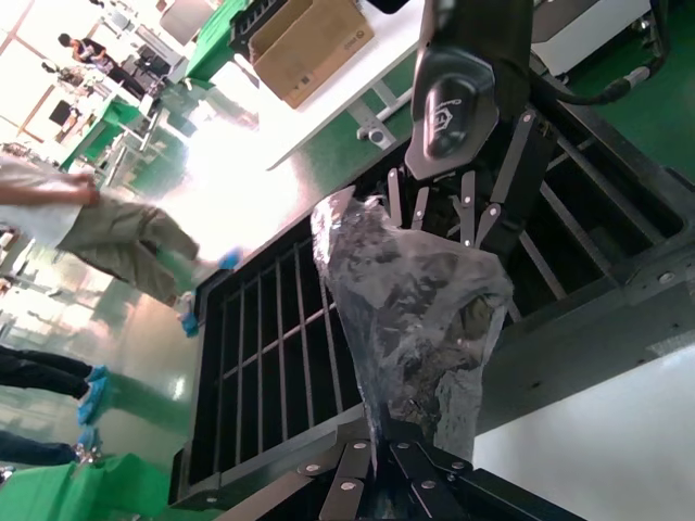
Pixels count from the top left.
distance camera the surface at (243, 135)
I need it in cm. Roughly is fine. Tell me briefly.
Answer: Relative to the camera, the surface at (243, 135) sits at a depth of 369 centimeters.
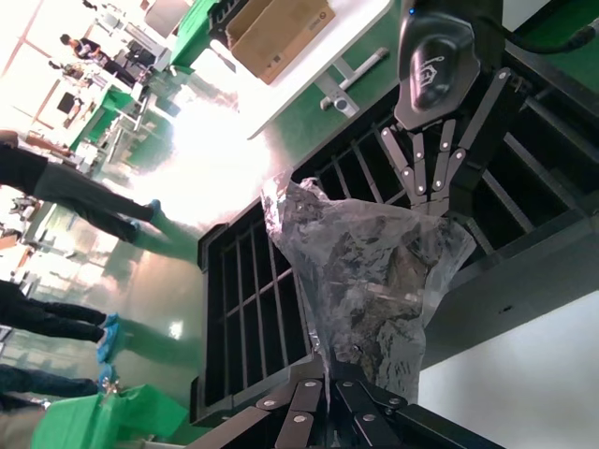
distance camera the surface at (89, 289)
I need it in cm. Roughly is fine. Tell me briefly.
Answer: Relative to the camera, the surface at (89, 289) sits at a depth of 386 centimeters.
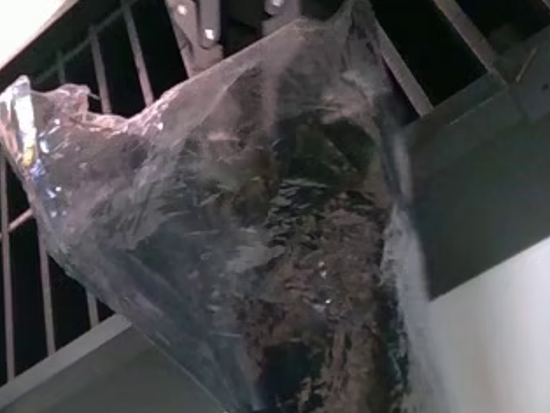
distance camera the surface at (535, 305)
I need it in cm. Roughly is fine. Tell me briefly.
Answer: Relative to the camera, the surface at (535, 305) sits at a depth of 42 centimeters.
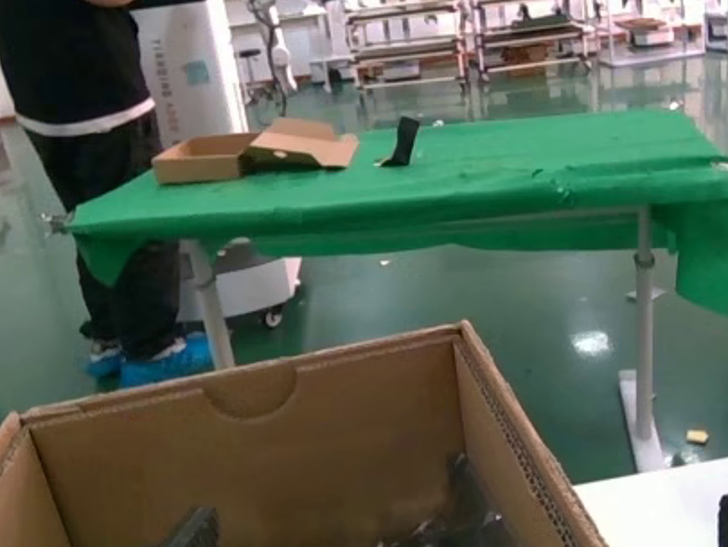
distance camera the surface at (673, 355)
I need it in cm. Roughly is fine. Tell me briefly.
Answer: Relative to the camera, the surface at (673, 355) sits at a depth of 184 centimeters.
